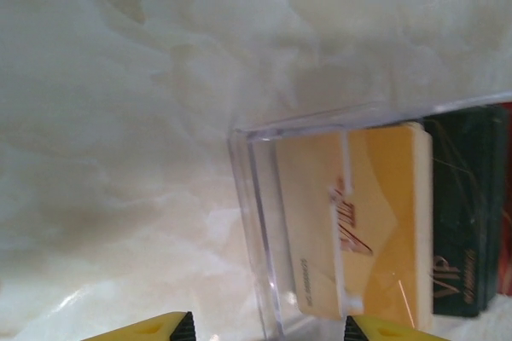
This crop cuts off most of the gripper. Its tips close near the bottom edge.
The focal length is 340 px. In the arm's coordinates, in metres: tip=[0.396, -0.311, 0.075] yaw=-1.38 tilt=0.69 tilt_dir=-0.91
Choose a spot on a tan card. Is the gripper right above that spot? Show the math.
Tan card: pixel (380, 222)
Going straight down, the gripper lands at: (190, 272)
Offset right in the image ≈ 0.056 m
Offset up in the image ≈ 0.023 m
Image right, in the arm's axes = (cos(yaw), sin(yaw)) = (cos(-1.38), sin(-1.38)) = (0.190, -0.982)
Image up, in the arm's axes = (-sin(yaw), cos(yaw)) = (0.982, 0.190)
Move = offset right × image right + offset up × image up = 0.056 × (0.190, -0.982) + 0.023 × (0.982, 0.190) = (0.033, -0.051) m
Goal = tip + move = (0.396, -0.311) + (0.033, -0.051) = (0.429, -0.362) m
Distance to move = √(0.033² + (-0.051)²) = 0.061 m
Lined up (within 0.02 m)? 0.061 ≥ 0.02, so no
